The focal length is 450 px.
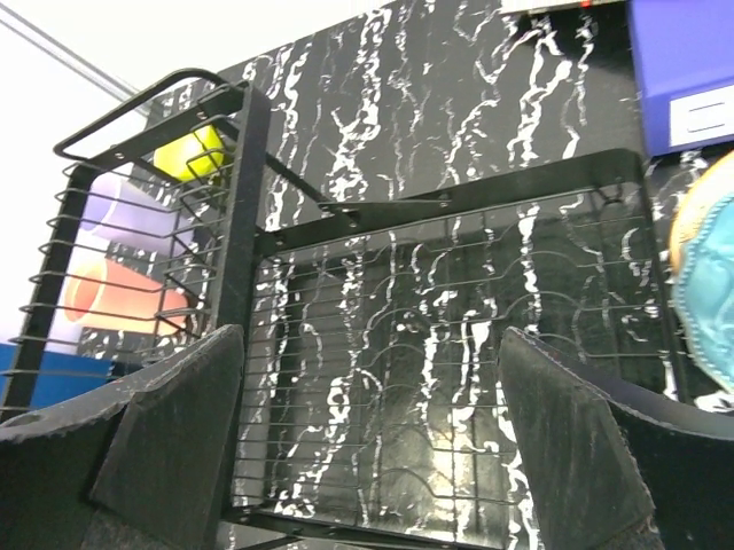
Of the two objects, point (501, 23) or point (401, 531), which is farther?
point (501, 23)

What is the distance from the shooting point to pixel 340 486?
42.3 cm

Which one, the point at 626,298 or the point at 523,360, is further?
the point at 626,298

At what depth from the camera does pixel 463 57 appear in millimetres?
507

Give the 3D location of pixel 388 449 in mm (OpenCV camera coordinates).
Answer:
(15, 156, 412)

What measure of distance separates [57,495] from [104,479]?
11 mm

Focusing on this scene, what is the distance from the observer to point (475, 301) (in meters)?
0.412

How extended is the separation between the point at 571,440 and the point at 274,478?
43.4 centimetres

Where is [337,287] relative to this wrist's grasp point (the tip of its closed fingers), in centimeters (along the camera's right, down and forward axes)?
(-3.6, -1.1, 35.0)

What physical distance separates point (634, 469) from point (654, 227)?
344mm

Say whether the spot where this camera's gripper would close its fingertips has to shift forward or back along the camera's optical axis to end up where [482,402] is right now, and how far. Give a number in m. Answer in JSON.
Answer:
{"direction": "forward", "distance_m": 0.233}

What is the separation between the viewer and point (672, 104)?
316 mm

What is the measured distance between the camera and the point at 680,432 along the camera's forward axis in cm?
6.4

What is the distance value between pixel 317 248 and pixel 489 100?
250 mm

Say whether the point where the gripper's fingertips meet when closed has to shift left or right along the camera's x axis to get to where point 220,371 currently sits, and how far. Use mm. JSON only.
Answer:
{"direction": "left", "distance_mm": 42}

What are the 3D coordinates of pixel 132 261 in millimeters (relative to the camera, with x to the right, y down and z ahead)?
(-393, -30, 733)

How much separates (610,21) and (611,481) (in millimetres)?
490

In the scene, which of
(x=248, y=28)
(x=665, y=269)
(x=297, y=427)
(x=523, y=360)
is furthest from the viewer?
(x=248, y=28)

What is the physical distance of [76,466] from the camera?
6.7 cm

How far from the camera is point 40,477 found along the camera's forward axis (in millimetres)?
60

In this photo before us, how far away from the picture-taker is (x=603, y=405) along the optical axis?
0.272 ft

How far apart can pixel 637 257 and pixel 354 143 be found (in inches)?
13.38

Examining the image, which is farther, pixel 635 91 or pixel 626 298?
pixel 635 91

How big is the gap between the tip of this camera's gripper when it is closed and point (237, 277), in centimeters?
10.8

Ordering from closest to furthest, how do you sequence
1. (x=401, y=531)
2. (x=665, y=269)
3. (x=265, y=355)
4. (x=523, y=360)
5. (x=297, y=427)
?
1. (x=523, y=360)
2. (x=665, y=269)
3. (x=401, y=531)
4. (x=297, y=427)
5. (x=265, y=355)

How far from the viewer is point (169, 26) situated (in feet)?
2.271

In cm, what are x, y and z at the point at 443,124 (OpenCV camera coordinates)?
(7.9, -17.1, 49.3)
